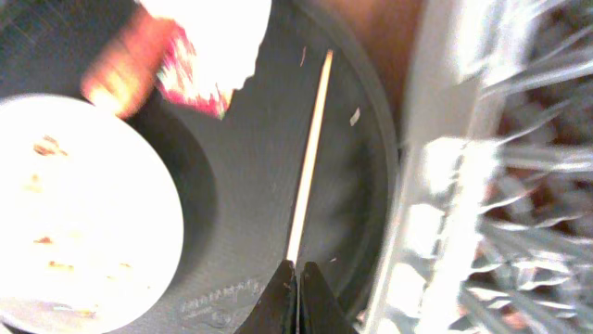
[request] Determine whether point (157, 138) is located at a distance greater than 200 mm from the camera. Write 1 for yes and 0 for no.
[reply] 1
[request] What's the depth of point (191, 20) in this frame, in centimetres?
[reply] 20.8
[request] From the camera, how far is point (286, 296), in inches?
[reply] 2.7
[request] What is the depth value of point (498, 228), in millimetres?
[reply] 233
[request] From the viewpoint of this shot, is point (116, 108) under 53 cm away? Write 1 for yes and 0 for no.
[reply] 1
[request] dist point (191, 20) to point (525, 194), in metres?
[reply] 0.284
